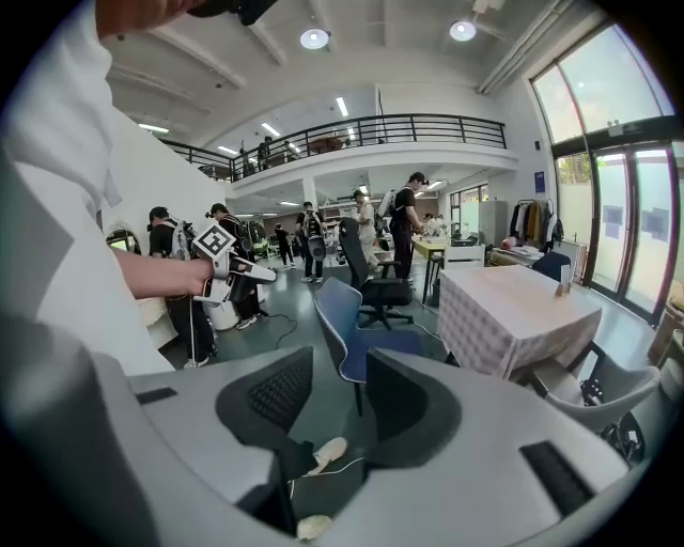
From the viewpoint of this shot, is the point at x=328, y=119 under 270 centimetres away? Reply YES or NO. NO
Of the point at x=355, y=162 and the point at x=267, y=342, which lies nearer to the camera? The point at x=267, y=342
In this picture, how far from the camera is the point at x=286, y=341? Roughly is fine. Spell it out. One hundred sixty-two centimetres
Tell me how far into the scene the point at x=360, y=254 sits, measured from the camera. Roughly is fine. Spell it out. One hundred sixty-five centimetres
The point at x=290, y=168 or the point at x=442, y=359, which one's closer? The point at x=442, y=359
